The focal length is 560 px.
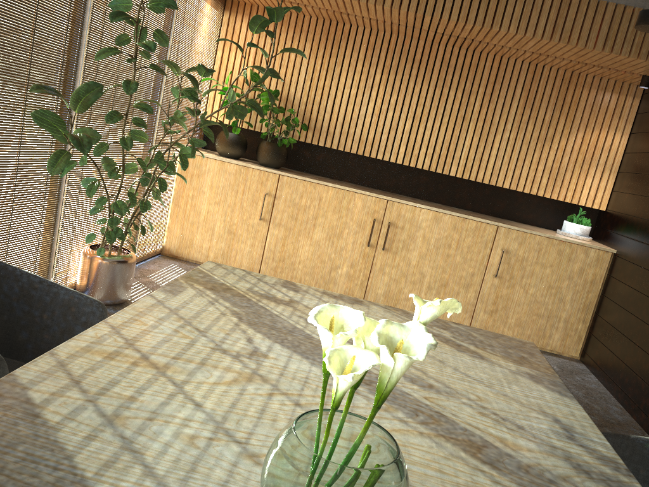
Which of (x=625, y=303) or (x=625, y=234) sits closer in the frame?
(x=625, y=303)

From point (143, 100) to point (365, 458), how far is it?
413cm

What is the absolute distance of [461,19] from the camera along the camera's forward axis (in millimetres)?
5301

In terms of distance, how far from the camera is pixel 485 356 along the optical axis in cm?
256

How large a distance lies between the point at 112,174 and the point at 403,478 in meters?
3.74

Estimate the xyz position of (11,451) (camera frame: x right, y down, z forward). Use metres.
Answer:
(-0.67, 0.44, 1.20)

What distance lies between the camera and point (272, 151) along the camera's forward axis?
637 centimetres

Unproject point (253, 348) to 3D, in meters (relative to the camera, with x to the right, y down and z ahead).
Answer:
(-0.26, 0.38, 2.05)

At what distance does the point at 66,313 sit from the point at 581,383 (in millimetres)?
4815

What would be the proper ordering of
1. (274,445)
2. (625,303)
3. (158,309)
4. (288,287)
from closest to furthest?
1. (274,445)
2. (158,309)
3. (288,287)
4. (625,303)

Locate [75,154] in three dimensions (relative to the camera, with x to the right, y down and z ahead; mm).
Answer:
(-1905, -680, 4293)

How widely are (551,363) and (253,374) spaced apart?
4868 millimetres

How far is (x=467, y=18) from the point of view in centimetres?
539

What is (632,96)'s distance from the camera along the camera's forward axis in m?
6.27

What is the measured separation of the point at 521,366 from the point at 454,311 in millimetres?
1557

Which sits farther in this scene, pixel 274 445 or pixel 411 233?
pixel 411 233

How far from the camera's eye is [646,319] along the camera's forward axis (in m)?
5.01

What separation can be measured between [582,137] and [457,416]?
547 cm

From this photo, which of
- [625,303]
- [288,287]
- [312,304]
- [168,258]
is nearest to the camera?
[312,304]

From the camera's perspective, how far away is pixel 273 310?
253 centimetres

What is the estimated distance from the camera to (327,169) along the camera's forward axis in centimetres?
701

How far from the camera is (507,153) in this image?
6.52m

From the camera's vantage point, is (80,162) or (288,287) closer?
(288,287)
